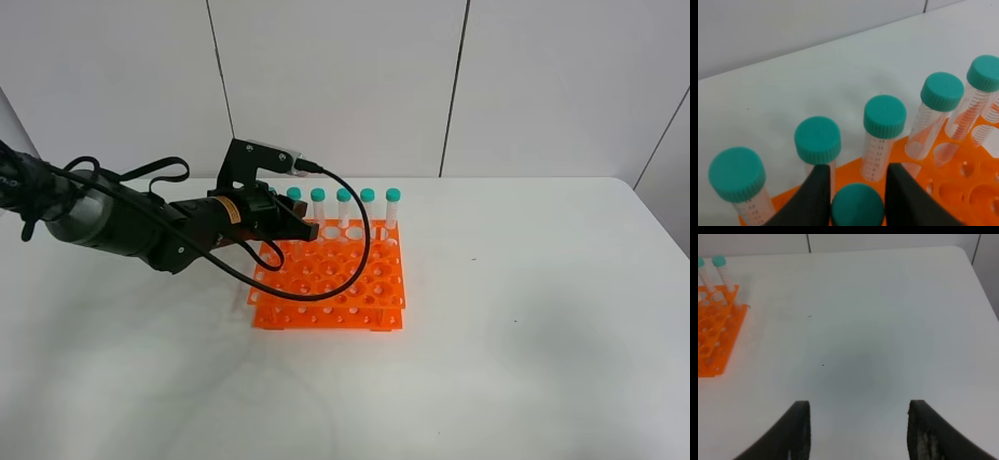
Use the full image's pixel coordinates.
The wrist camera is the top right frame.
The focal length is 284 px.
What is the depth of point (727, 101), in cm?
30.7
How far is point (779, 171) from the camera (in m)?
0.253
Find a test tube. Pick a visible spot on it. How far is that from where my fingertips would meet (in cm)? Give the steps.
Where the fingertips would meet: at (858, 184), depth ≈ 12.4 cm
Test tube: at (858, 205), depth ≈ 10.1 cm
Ahead = object depth - fingertip depth = 10.1 - 12.4 = -2.3 cm
Right of the fingertips ≈ -0.1 cm
Down from the fingertips ≈ 0.2 cm
Total distance = √(ahead² + right² + down²) = √((-2.3)² + (-0.1)² + 0.2²) = 2.3 cm
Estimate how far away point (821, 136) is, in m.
0.127
